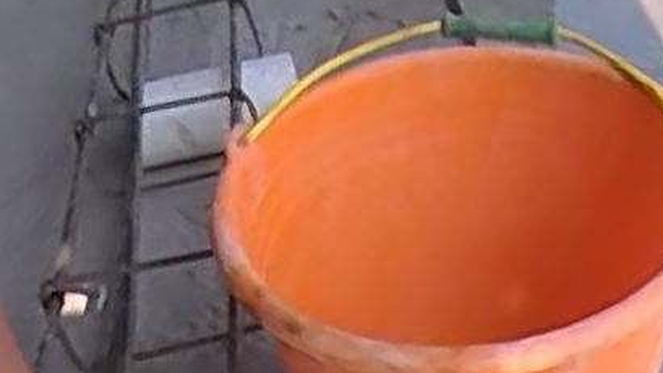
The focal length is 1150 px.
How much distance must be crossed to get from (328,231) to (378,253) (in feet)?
0.124

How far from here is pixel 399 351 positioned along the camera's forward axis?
1.744ft

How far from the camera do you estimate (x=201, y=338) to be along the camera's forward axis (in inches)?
35.71

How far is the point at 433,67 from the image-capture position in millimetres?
765

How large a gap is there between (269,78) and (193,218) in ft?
0.531

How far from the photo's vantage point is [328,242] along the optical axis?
794mm

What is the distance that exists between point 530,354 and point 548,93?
0.941 feet

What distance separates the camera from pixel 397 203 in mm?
778

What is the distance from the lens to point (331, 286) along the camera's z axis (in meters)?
0.803

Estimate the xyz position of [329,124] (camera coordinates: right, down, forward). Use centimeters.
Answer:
(-0.1, -4.1, 77.1)

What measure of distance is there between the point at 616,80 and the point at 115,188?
505 mm

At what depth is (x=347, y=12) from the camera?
150.3 centimetres

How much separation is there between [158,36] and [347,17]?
9.34 inches

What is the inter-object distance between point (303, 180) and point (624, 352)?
0.290 metres

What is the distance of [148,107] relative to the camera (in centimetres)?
111.1

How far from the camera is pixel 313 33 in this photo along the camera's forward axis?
55.42 inches

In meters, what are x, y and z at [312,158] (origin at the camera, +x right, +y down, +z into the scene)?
(-0.012, -0.019, 0.775)

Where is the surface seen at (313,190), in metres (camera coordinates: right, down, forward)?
(-0.011, 0.003, 0.780)
